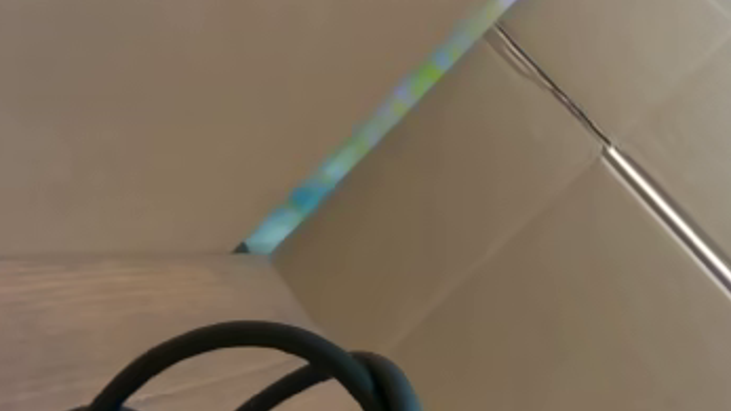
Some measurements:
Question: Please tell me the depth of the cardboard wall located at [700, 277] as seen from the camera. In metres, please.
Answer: roughly 0.730 metres

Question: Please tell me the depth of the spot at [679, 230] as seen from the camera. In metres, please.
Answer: roughly 0.744 metres

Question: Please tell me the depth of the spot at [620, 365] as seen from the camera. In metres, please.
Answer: roughly 0.764 metres

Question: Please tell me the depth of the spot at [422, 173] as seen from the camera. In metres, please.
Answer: roughly 0.894 metres

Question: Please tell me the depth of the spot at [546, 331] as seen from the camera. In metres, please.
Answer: roughly 0.806 metres

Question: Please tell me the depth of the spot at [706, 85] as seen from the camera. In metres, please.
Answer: roughly 0.739 metres

